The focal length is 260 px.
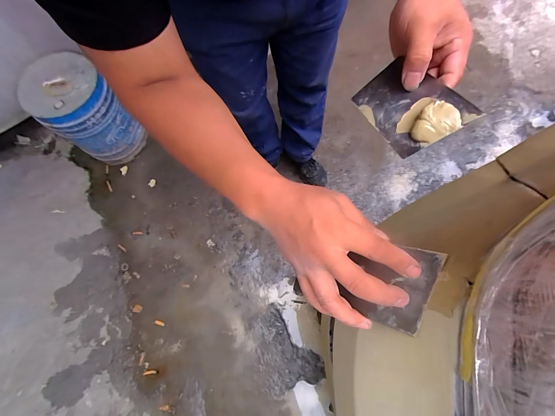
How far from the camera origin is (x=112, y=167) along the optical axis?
3.996 ft

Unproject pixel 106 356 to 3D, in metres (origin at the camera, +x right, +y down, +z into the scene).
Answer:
(-0.638, 0.555, 0.967)

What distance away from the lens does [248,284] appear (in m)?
1.022

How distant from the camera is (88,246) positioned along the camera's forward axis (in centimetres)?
108.6

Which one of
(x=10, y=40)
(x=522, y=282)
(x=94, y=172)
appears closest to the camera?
(x=522, y=282)

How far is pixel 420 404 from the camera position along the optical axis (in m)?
0.207

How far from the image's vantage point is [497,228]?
0.198m

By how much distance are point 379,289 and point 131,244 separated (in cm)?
113.9

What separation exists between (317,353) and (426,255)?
0.868m

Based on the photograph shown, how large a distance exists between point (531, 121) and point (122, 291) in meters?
1.971

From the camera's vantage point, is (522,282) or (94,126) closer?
(522,282)

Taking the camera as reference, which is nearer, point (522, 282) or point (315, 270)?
point (522, 282)

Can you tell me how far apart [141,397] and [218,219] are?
694mm

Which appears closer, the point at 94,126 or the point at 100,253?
the point at 94,126

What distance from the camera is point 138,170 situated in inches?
46.66

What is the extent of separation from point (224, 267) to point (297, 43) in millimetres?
816

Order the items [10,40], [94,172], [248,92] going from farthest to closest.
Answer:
[94,172], [10,40], [248,92]

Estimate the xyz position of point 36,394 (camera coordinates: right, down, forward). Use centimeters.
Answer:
(-82.1, 63.6, 88.2)

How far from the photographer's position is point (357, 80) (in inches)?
51.02

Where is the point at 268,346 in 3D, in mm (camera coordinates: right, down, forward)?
(-34, 513, 961)

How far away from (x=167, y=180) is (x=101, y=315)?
0.602 metres

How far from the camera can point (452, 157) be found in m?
1.153

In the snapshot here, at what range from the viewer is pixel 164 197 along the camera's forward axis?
115.0 centimetres
